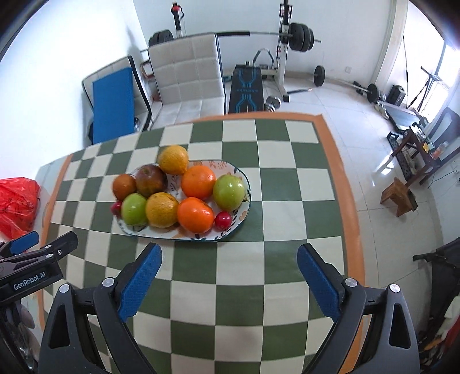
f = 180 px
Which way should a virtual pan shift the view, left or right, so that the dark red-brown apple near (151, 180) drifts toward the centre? Left
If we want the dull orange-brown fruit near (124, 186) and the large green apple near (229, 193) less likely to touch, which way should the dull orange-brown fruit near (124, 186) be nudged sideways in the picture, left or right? Left
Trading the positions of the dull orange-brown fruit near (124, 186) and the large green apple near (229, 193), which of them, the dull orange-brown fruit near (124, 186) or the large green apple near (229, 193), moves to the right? The dull orange-brown fruit
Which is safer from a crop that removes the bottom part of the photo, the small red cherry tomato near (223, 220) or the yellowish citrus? The yellowish citrus
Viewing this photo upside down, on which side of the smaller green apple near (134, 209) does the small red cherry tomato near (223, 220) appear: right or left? Left
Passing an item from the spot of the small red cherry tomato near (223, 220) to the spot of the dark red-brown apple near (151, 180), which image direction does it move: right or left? Left
